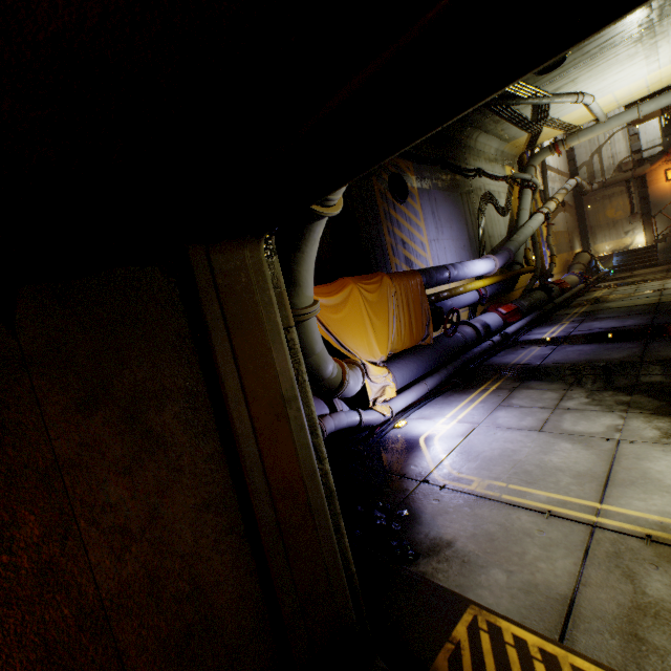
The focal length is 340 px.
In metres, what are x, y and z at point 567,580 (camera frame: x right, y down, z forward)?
(1.50, 1.58, 2.16)

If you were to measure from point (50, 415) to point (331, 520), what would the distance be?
1328 mm

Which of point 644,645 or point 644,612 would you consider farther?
point 644,612

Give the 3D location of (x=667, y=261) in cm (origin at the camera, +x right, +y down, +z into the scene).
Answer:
(2037, -454, 2059)

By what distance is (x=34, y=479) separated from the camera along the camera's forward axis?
100cm

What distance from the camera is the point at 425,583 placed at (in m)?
2.36

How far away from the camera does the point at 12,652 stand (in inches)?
36.9

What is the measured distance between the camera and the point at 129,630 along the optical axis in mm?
1124

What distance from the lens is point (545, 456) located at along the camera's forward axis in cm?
355

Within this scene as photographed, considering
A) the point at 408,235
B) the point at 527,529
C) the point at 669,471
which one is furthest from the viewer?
the point at 408,235

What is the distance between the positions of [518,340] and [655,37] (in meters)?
9.10

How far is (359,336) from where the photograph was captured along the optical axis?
5.58 meters

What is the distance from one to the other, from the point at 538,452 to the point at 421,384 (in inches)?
103

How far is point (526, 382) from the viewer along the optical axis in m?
5.85

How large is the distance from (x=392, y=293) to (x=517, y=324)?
17.9 feet

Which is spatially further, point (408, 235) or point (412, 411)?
point (408, 235)

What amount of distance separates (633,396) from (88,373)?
5804 millimetres

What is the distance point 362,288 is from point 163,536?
5.02 metres

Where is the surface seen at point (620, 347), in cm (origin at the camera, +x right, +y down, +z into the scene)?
(553, 23, 652)

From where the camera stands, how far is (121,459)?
115 centimetres

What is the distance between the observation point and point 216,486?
4.48 ft

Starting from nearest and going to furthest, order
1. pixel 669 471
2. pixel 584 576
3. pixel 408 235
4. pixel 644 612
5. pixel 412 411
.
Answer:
pixel 644 612
pixel 584 576
pixel 669 471
pixel 412 411
pixel 408 235
